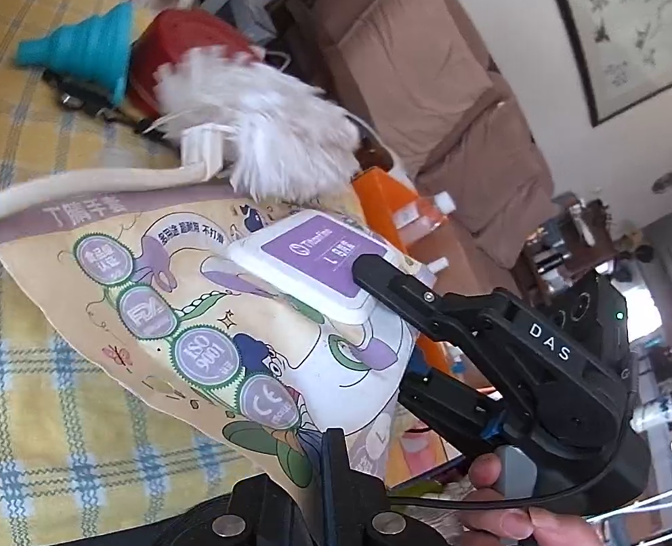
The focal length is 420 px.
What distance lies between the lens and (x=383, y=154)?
650 millimetres

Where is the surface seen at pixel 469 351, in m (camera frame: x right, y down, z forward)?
(0.059, 0.033, 0.173)

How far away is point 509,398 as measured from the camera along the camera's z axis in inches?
6.83

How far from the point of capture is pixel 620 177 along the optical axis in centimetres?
254.7

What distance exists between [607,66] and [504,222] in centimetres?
99.0

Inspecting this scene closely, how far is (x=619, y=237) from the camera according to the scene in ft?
11.37

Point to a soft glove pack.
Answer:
(201, 334)

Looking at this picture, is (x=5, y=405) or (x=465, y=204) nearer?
(x=5, y=405)

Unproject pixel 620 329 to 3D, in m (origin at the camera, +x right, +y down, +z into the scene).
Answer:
(0.153, 0.024, 0.186)

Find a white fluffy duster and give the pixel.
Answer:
[282,124]

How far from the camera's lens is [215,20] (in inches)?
11.02

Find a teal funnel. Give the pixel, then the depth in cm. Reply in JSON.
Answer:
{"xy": [86, 46], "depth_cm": 18.2}

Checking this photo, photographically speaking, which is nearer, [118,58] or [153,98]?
[118,58]

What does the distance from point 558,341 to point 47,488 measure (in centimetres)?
20.1

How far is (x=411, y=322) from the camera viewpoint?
7.34 inches

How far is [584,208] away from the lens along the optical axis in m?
2.72

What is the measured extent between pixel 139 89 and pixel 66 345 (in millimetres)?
174

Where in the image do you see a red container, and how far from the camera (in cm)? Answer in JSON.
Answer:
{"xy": [187, 39], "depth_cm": 23.7}

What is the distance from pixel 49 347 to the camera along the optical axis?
0.14 meters

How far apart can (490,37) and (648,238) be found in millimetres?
3463

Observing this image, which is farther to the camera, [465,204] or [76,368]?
[465,204]
